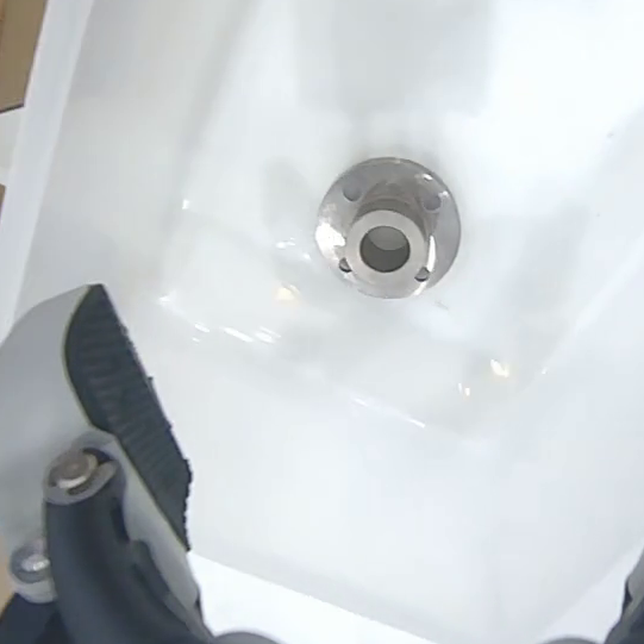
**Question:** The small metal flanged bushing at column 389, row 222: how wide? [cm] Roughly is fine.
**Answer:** 5 cm.

